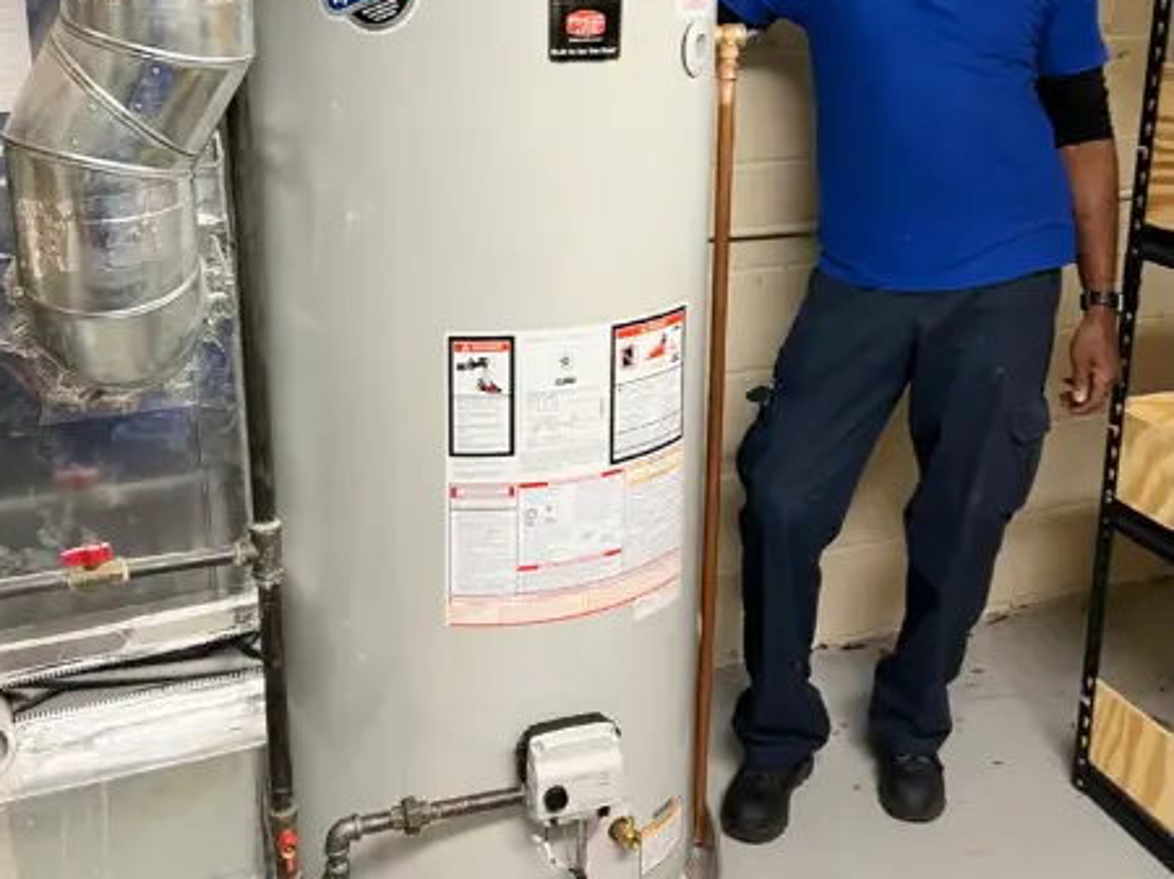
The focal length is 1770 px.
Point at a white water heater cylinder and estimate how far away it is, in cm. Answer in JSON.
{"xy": [491, 442], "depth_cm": 225.2}
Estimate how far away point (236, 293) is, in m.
2.266
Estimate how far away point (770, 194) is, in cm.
311.1
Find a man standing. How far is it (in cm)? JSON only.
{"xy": [924, 246], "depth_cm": 277.0}
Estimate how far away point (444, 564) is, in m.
2.300
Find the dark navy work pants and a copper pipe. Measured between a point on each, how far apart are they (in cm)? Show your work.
Dark navy work pants: pixel (945, 507), depth ≈ 285.0 cm
Copper pipe: pixel (718, 418), depth ≈ 263.8 cm
Offset across the image ≈ 42.2 cm
Depth offset = 285.0 − 263.8 = 21.2 cm
Straight-line distance = √(offset across the image² + depth offset²) = √(42.2² + 21.2²) = 47.2 cm
